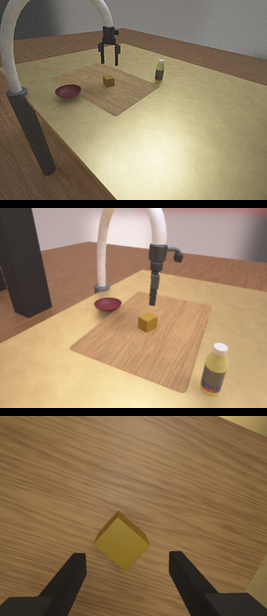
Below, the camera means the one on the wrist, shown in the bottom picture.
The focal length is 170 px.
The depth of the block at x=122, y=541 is 224 mm.
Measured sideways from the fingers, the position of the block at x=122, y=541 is 6 mm to the left.
